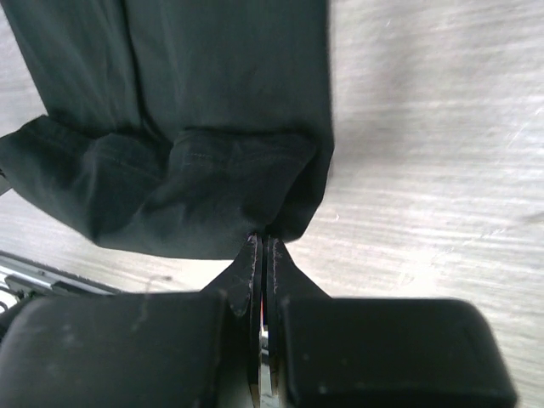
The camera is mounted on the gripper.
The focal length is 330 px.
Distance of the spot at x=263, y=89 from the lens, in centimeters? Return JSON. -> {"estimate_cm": 18.3}
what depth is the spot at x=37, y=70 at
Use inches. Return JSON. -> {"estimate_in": 10.4}
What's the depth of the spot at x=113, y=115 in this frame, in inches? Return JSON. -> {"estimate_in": 9.8}
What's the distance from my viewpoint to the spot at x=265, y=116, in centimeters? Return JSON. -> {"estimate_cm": 19.0}
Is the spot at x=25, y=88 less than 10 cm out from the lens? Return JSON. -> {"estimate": false}
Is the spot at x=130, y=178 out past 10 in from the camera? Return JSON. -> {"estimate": false}
